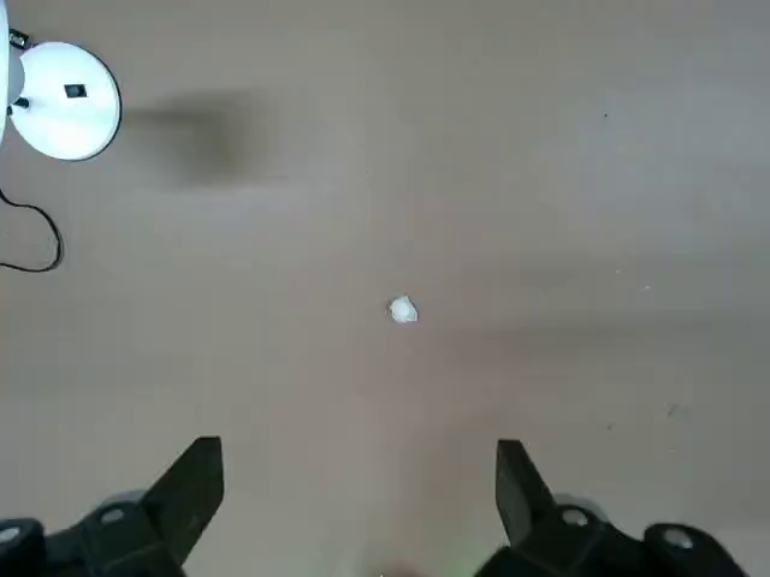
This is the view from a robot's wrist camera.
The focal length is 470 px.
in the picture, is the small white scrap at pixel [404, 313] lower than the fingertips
no

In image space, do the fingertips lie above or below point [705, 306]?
below

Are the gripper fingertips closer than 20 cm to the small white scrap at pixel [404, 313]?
no

